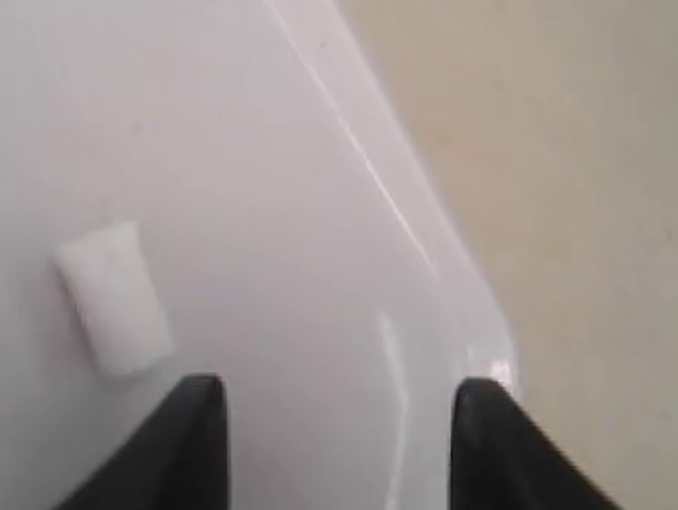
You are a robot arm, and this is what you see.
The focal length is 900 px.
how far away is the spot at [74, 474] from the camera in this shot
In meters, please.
I'd say 0.17 meters.
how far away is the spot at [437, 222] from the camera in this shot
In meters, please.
I'd say 0.29 meters.
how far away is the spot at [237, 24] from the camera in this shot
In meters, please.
I'd say 0.22 meters.
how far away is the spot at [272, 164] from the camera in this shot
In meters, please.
I'd say 0.23 meters.
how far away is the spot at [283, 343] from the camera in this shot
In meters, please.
I'd say 0.23 meters.
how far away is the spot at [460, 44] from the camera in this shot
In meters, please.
I'd say 0.33 meters.
